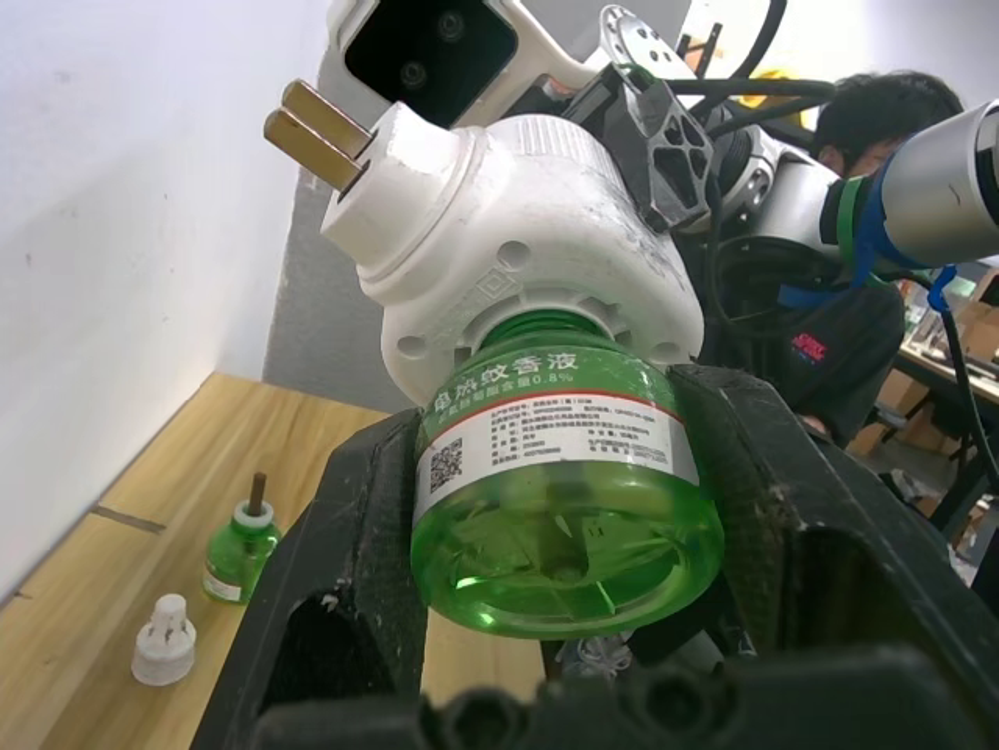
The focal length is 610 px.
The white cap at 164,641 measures 2.5 cm across.
